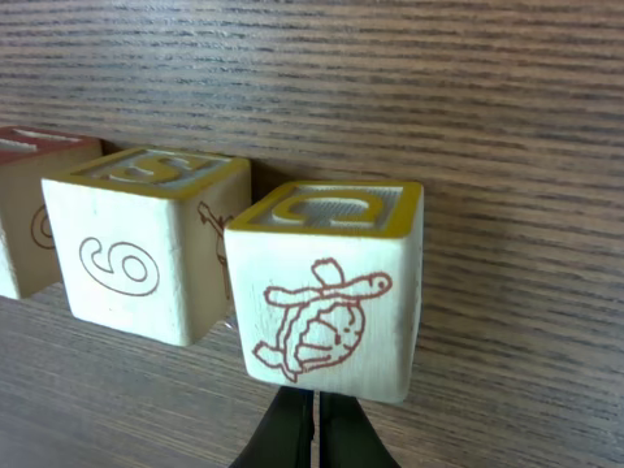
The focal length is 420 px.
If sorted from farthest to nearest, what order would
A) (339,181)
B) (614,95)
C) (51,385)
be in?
(51,385) → (339,181) → (614,95)

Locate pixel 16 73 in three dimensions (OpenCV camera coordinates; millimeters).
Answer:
(-74, -40, 106)

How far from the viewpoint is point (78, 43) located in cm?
9.7

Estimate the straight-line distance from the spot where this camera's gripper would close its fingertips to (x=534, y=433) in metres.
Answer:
0.053

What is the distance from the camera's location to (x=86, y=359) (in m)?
0.142

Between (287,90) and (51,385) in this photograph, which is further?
(51,385)

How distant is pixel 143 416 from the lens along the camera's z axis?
144 millimetres

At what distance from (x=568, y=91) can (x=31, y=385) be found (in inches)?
7.61

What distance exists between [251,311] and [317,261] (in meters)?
0.016

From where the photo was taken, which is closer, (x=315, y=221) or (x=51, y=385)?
(x=315, y=221)

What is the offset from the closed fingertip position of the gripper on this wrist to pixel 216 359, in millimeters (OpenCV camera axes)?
(-28, 2, 27)

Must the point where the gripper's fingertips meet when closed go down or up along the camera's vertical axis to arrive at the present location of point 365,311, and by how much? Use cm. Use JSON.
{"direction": "up", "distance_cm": 2.2}

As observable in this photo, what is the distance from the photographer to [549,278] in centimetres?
8.3

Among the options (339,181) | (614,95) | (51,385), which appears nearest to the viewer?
(614,95)

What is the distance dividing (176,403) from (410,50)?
12.3 cm

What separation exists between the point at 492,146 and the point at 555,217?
0.018 m

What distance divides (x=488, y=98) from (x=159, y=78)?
2.71 inches

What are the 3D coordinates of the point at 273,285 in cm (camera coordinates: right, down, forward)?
(-0.6, 0.8, 6.9)

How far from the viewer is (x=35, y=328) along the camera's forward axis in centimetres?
14.5

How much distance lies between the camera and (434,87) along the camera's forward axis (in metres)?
0.076

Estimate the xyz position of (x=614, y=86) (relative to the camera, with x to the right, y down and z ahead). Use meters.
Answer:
(0.049, -0.024, 0.068)

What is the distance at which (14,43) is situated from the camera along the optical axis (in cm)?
10.2

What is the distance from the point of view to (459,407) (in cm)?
10.1

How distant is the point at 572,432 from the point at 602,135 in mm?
66

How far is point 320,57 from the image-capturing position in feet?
0.265

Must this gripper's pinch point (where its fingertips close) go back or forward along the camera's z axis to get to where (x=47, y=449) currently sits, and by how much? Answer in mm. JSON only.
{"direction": "forward", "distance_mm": 80}
